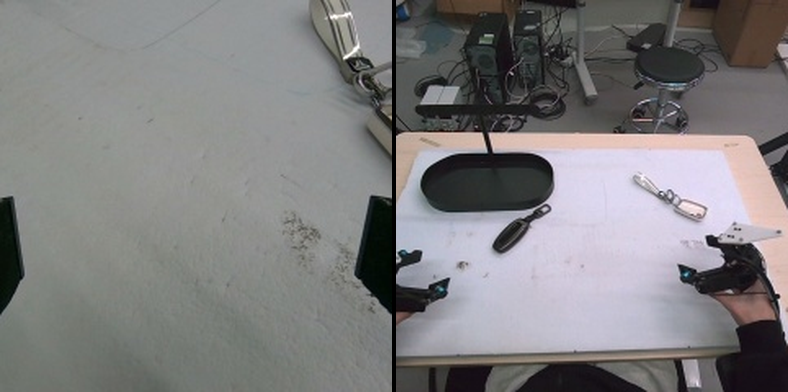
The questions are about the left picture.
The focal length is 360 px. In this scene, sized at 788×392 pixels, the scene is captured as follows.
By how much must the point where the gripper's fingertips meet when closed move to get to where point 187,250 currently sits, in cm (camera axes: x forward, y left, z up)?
(5.4, -0.1, -1.9)

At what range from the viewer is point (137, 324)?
0.478 ft

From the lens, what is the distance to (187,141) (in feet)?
0.68

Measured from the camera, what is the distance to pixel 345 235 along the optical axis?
6.98 inches

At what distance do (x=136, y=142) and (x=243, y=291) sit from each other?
10.2cm

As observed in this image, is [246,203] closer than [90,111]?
Yes

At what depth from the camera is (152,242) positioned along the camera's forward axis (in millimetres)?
168

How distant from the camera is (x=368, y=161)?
20.7cm

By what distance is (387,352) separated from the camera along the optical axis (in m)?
0.15

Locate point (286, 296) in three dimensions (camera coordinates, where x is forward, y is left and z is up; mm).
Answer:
(157, -38, -43)

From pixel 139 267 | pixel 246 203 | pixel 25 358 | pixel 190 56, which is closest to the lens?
pixel 25 358

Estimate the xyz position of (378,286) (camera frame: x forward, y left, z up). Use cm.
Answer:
(9.4, -4.5, -2.3)

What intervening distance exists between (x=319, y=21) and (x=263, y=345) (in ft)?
0.77

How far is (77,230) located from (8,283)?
0.280 feet

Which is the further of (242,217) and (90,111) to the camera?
(90,111)

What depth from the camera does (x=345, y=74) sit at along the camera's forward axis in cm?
24.5

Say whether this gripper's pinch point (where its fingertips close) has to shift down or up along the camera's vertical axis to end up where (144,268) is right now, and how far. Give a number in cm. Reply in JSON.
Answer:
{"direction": "down", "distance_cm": 2.7}

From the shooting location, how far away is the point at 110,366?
13.5 centimetres

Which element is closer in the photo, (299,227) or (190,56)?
(299,227)

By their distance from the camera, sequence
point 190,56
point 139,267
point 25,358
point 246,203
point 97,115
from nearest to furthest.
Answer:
1. point 25,358
2. point 139,267
3. point 246,203
4. point 97,115
5. point 190,56

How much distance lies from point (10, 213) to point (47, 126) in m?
0.14

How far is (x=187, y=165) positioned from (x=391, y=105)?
0.400 ft

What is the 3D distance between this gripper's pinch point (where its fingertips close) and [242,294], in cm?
6.2

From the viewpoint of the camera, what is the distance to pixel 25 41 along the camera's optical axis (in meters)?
0.26

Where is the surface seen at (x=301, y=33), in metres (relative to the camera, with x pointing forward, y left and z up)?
(0.279, -0.078, 0.123)

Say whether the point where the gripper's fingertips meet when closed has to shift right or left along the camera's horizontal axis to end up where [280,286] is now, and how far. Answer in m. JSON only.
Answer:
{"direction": "right", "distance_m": 0.042}

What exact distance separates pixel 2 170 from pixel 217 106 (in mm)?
134
